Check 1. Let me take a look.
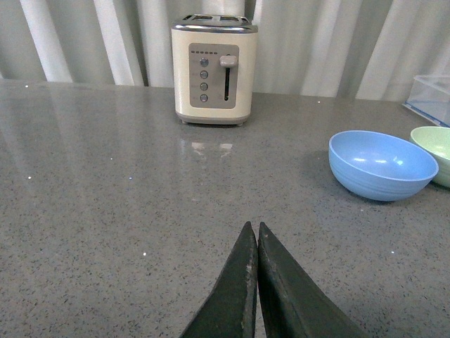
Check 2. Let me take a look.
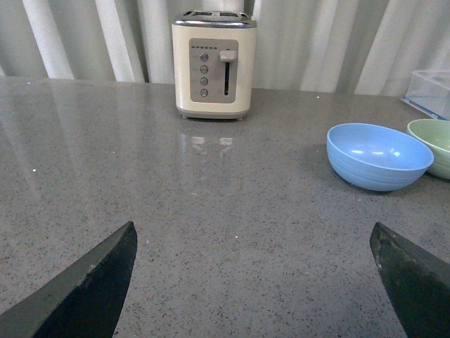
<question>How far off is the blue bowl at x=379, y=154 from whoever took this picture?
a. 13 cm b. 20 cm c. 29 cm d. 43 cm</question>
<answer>d</answer>
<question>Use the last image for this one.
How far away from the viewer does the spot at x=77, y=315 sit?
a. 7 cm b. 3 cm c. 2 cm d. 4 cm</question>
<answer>a</answer>
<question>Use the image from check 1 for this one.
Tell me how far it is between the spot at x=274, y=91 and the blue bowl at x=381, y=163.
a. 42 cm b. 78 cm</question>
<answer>a</answer>
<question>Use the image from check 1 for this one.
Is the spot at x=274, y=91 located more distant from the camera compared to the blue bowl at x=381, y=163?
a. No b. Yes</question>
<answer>b</answer>
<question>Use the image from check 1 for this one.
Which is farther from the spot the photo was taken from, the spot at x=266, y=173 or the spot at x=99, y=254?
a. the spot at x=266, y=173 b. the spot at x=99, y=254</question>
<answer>a</answer>
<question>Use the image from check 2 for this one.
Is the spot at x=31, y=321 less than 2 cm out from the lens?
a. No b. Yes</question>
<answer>a</answer>
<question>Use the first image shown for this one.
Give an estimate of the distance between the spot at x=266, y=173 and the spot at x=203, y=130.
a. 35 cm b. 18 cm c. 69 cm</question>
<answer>b</answer>
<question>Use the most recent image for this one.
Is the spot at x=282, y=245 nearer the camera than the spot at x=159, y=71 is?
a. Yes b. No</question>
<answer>a</answer>
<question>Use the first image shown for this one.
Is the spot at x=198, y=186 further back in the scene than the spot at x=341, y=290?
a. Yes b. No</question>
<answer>a</answer>
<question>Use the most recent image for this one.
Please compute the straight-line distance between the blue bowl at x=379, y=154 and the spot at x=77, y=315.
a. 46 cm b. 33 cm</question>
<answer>a</answer>
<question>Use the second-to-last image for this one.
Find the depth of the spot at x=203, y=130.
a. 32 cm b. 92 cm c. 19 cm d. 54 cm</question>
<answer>d</answer>
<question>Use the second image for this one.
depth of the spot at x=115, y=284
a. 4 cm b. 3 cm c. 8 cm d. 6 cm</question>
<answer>c</answer>
